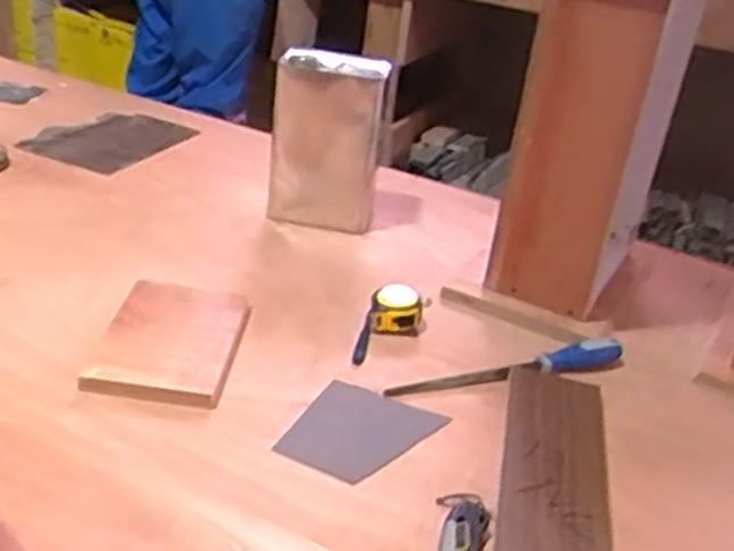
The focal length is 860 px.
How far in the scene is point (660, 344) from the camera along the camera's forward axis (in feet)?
3.506

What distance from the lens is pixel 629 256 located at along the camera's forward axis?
3.970ft

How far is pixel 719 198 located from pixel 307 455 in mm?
1336

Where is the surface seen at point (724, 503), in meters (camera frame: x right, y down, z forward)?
(0.359, 0.229, 0.872)

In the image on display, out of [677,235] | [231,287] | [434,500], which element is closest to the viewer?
[434,500]

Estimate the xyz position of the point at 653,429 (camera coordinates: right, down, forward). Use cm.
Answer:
(31.4, 16.8, 95.0)

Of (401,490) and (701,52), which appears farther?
(701,52)

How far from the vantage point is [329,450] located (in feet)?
2.772

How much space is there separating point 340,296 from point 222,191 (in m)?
0.333

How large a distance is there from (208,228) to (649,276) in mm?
620

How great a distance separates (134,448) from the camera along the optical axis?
80.6 centimetres

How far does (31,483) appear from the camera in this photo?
70.3 centimetres

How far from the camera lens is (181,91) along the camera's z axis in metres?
1.900

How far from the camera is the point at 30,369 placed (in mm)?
892

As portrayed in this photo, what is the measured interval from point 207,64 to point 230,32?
0.273 ft

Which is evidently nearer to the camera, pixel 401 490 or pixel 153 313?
pixel 401 490

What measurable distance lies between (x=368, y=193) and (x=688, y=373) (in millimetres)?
557

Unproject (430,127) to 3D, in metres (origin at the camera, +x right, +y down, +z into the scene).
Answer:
(0.152, -0.352, 2.046)

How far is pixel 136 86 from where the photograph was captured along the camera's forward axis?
197.1 cm

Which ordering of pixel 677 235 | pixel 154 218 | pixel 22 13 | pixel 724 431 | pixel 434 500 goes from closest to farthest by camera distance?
pixel 434 500, pixel 724 431, pixel 154 218, pixel 677 235, pixel 22 13

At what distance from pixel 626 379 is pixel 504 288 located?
7.77 inches

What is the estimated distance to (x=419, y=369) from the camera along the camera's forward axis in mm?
983
